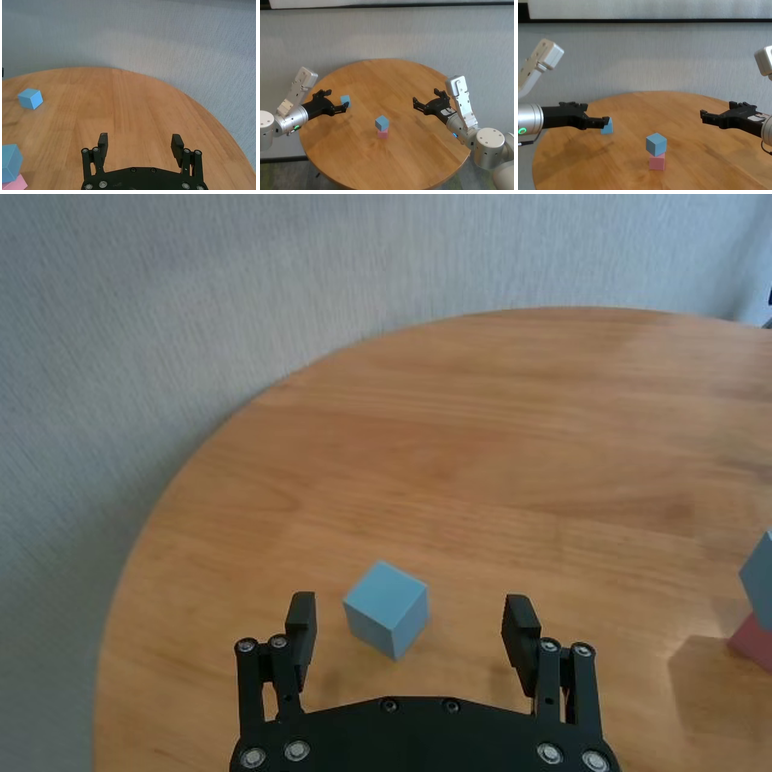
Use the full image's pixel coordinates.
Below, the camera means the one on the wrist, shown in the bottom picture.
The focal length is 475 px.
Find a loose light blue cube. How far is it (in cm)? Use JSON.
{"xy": [387, 607], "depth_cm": 22.3}
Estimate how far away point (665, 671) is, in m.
0.217
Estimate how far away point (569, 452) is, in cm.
33.4
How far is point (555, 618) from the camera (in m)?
0.242
